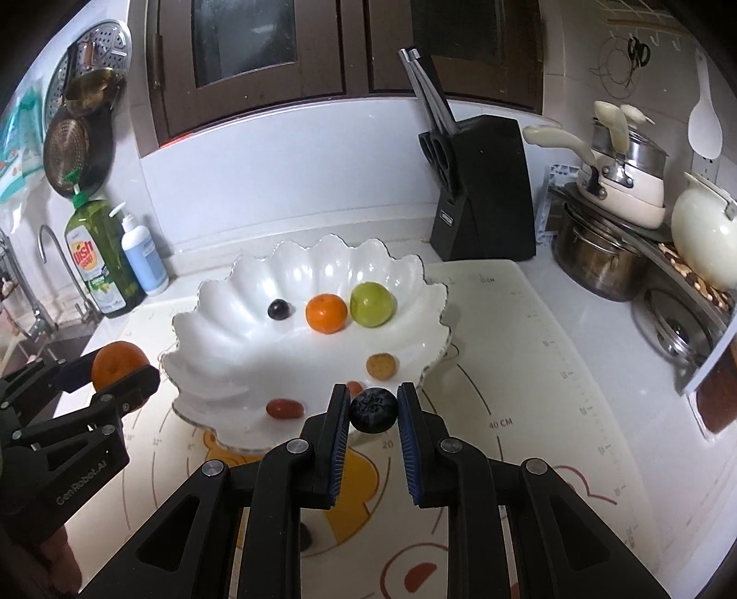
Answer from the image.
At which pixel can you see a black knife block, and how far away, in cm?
(484, 194), 33.8 centimetres
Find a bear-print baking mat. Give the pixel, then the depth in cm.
(530, 415), 23.0 centimetres
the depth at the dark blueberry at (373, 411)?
11.2 centimetres.
